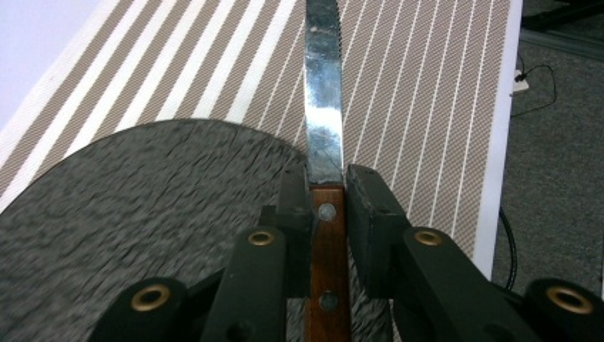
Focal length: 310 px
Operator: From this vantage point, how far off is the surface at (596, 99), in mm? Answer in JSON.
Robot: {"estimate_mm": 899}
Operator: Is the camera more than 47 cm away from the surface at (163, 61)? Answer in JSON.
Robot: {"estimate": false}
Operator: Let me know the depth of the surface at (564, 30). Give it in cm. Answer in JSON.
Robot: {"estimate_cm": 97.1}
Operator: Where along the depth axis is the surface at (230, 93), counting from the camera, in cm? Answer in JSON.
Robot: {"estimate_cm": 20.7}
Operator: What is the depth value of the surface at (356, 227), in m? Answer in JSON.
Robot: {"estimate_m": 0.080}
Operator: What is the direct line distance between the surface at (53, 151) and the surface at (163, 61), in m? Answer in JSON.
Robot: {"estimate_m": 0.092}
